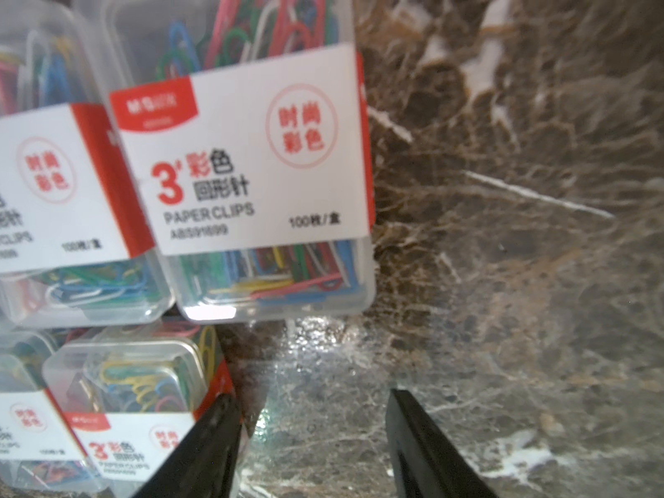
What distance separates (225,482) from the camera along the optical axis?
84 millimetres

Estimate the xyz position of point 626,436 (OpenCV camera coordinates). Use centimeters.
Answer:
(10.4, 6.2, 10.6)

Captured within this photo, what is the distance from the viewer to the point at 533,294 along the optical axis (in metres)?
0.09

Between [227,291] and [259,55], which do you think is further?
[227,291]

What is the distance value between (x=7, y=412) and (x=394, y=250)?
0.471 feet

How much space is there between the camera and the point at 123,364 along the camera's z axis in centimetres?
8.3

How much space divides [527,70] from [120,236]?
4.01 inches

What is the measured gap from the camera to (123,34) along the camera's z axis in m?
0.05

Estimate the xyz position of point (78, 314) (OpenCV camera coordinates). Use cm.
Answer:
(-7.5, 1.8, 7.7)

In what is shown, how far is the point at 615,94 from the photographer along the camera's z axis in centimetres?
6.9

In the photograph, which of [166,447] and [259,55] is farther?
[166,447]

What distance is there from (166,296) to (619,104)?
12.1cm

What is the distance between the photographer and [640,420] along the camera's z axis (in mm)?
103

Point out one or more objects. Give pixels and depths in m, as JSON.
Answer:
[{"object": "paper clips", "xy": [252, 172], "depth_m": 0.055}]

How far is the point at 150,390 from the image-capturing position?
8.4cm

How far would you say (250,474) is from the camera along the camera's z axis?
0.13 meters

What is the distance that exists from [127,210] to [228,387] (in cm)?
7.4

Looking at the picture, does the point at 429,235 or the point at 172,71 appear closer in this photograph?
the point at 172,71
